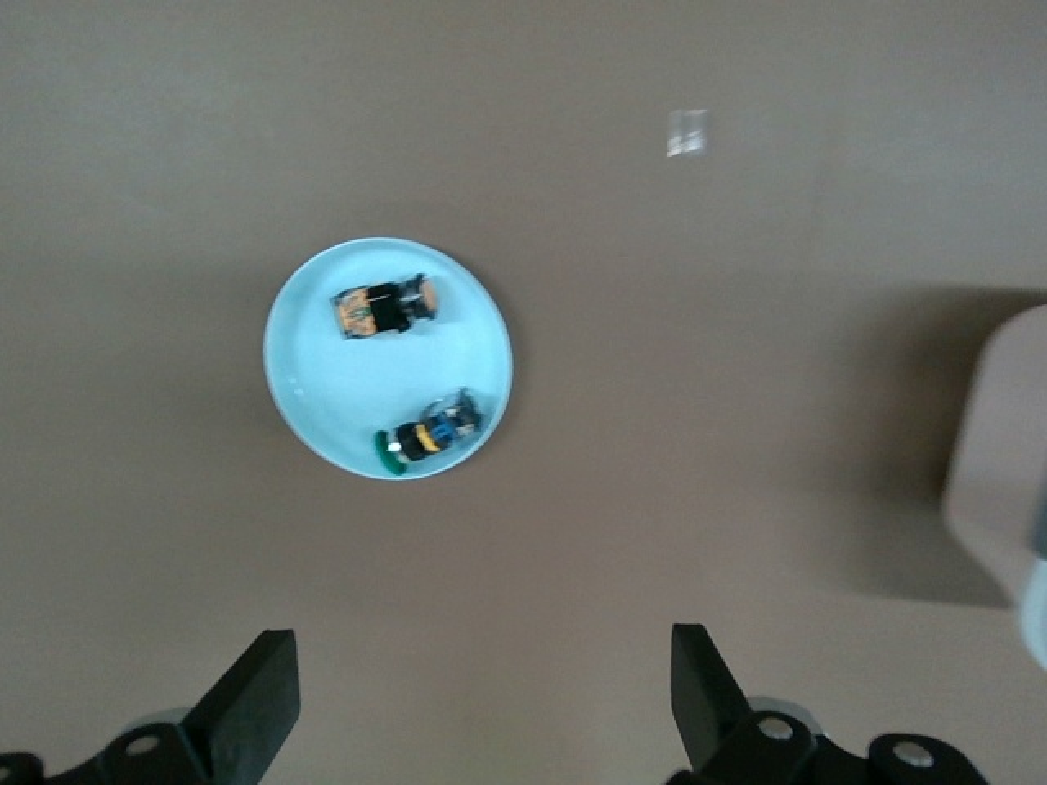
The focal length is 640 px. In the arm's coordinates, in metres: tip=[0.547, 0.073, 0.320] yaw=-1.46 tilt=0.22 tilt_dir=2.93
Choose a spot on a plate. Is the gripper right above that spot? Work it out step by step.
Plate: pixel (339, 388)
Spot straight below the gripper: (545, 353)
Gap right in the image: about -0.160 m
Gap up in the image: about -0.026 m
Image right, in the arm's axes = (cos(yaw), sin(yaw)) = (cos(-1.46), sin(-1.46)) = (0.111, -0.994)
Image up, in the arm's axes = (-sin(yaw), cos(yaw)) = (0.994, 0.111)
Move = gap right * image right + gap up * image up = -0.160 * (0.111, -0.994) + (-0.026) * (0.994, 0.111) = (-0.044, 0.156) m
Goal = tip + move = (0.547, 0.073) + (-0.044, 0.156) = (0.503, 0.229) m
Length of the move = sqrt((-0.044)^2 + 0.156^2) = 0.162 m
Lined up (within 0.02 m)? 0.162 >= 0.02, so no
